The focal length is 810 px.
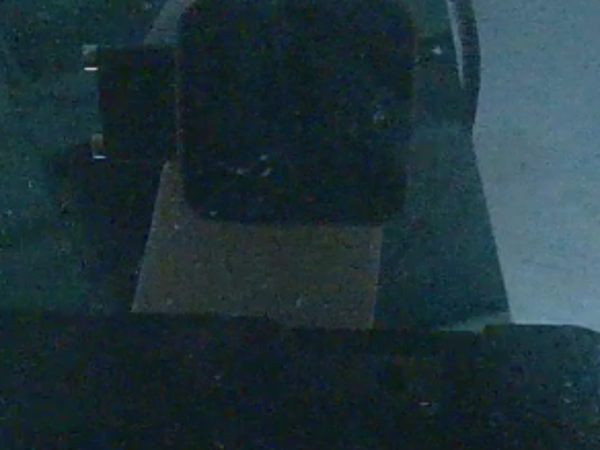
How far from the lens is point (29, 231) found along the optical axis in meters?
0.073

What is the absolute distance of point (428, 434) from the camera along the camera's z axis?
0.254ft

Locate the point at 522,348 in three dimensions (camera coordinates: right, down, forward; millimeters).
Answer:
(21, 12, 78)

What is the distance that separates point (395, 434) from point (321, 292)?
0.051ft

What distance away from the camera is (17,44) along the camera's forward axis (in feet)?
0.232

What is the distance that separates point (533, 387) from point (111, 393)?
4.0 cm

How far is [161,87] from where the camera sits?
72 mm

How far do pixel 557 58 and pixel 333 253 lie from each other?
27 mm

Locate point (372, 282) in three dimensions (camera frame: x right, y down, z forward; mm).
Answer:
(7, 5, 76)

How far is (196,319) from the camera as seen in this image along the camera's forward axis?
0.074 metres

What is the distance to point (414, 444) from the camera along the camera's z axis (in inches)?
3.04

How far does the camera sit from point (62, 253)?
2.88 inches

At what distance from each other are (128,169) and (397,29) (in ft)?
0.089

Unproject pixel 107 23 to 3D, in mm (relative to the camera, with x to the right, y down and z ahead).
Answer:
(-17, -18, 71)

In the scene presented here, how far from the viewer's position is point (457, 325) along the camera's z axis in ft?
0.253

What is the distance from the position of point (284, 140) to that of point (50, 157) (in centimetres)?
2.1

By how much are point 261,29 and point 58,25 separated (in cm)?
1.8

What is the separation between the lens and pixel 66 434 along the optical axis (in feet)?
0.246
